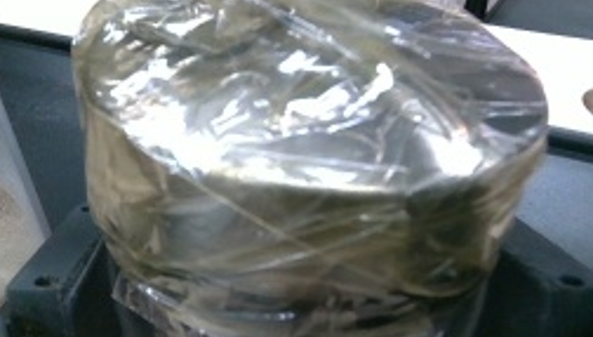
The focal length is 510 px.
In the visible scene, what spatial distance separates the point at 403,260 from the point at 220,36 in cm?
4.3

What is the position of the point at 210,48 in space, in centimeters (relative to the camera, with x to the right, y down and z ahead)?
(-1.3, -1.8, 7.8)

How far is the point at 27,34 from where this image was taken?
41.8cm

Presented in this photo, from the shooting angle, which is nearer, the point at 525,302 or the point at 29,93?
the point at 525,302

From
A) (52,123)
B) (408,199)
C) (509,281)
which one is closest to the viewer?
(408,199)

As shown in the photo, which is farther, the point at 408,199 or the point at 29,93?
the point at 29,93

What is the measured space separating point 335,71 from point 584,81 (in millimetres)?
417

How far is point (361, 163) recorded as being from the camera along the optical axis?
65mm

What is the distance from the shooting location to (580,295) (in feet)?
0.256

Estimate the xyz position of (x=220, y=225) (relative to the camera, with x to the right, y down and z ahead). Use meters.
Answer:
(-0.010, 0.007, 0.064)

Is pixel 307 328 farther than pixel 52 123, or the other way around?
pixel 52 123

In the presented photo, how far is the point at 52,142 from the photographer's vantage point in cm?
31.1

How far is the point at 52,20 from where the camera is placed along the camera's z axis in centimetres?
47.1

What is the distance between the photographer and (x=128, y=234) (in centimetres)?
7.0

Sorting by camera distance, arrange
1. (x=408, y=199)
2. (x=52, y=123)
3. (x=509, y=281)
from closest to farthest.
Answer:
(x=408, y=199), (x=509, y=281), (x=52, y=123)

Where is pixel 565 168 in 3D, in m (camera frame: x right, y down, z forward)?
(0.158, 0.001, 0.323)

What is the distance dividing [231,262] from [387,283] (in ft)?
0.068

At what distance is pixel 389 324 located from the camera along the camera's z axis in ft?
0.237

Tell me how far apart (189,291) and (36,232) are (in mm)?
141

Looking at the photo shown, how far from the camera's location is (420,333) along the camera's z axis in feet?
0.248

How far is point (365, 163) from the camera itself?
0.212 feet

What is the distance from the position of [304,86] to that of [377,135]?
1.3 cm
